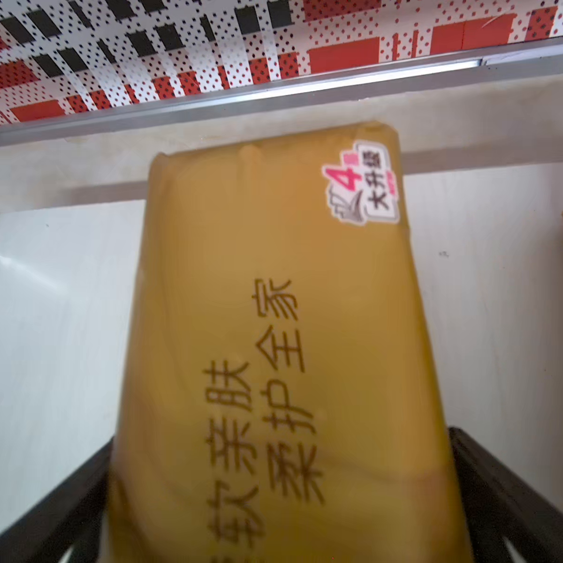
How far the fingers are from the outermost gold pack at pixel (283, 448)?
[A] 2.3 cm
[B] 4.1 cm
=> [B] 4.1 cm
